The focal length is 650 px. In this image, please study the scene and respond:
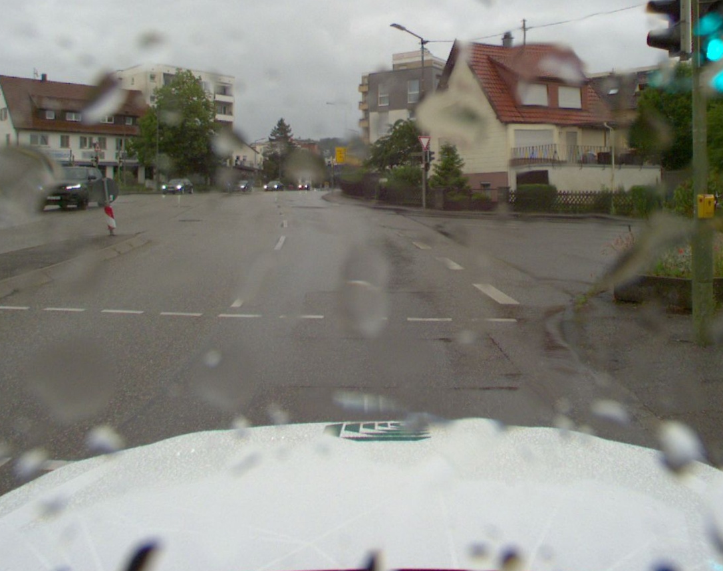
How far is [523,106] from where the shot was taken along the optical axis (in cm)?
3260

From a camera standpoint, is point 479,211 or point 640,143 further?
point 640,143

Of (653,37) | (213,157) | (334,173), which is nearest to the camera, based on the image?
(653,37)

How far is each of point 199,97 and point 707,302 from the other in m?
71.3

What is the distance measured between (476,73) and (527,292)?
26.7 m

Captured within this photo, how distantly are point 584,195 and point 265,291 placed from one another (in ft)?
66.8

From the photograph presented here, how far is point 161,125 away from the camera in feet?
228

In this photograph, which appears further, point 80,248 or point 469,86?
point 469,86

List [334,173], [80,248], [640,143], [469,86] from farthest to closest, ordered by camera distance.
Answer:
[334,173], [640,143], [469,86], [80,248]

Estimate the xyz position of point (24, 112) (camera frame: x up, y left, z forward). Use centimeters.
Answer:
(1874, 3688, 6902)

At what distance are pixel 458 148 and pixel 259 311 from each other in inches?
1173

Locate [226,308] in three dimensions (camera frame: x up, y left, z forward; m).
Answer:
(-0.24, 1.58, 7.77)

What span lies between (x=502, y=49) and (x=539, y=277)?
28.7 metres

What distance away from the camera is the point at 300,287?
9160 millimetres

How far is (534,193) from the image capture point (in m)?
27.9

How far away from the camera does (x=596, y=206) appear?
1035 inches

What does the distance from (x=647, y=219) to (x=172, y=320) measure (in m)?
5.76

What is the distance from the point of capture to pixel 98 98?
76934mm

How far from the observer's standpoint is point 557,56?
36.8 meters

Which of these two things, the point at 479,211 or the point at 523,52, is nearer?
the point at 479,211

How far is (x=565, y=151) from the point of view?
3331cm

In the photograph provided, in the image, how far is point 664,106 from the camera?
38139 millimetres

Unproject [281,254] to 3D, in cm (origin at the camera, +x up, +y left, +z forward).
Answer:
(65, 159, 1292)
